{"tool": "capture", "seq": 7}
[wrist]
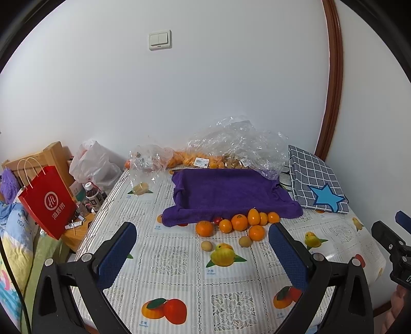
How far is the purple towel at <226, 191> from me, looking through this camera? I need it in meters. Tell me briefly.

Close to 0.505 m.

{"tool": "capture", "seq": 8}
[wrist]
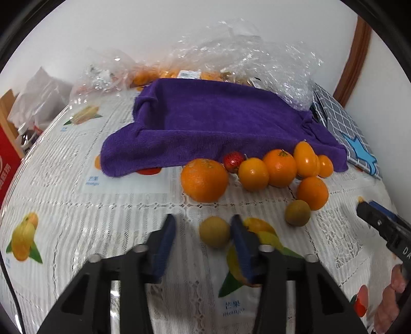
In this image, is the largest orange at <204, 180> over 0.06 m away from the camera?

yes

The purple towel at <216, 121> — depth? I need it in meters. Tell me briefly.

The purple towel at <216, 121> sits about 0.233 m away.

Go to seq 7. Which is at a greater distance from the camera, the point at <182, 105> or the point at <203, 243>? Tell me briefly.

The point at <182, 105> is the more distant one.

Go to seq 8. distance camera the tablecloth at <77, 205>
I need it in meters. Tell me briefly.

0.118 m or so.

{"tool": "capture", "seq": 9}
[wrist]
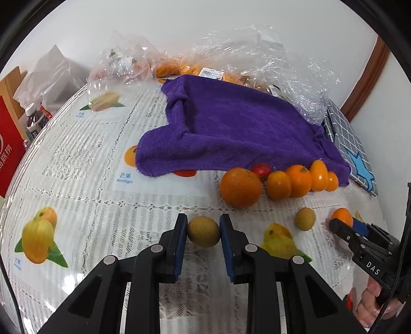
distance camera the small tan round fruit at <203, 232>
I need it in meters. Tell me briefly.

Its depth is about 0.103 m.

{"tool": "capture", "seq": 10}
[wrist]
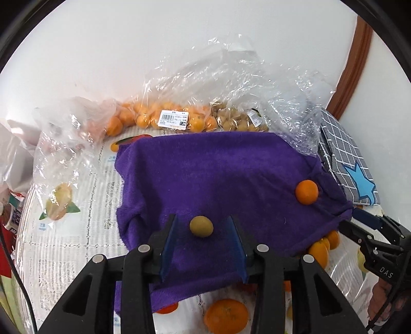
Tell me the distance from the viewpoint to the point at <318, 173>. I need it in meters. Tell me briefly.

Close to 0.239 m.

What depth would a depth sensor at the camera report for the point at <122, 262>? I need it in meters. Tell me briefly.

Maybe 0.069 m.

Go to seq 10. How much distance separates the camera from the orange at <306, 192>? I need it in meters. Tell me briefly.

0.204 m or so.

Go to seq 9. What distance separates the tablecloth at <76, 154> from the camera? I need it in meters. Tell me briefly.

Around 0.148 m.

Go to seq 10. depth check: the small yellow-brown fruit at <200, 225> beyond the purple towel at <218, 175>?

no

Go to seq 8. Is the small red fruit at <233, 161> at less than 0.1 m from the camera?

no

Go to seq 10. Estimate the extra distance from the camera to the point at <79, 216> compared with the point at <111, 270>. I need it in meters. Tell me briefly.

About 0.100 m further away.

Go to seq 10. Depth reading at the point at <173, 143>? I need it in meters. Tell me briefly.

About 0.235 m.

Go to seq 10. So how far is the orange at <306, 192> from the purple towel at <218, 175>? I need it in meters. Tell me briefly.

Looks like 0.141 m.

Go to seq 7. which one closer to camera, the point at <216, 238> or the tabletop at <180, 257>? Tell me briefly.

The nearer one is the tabletop at <180, 257>.

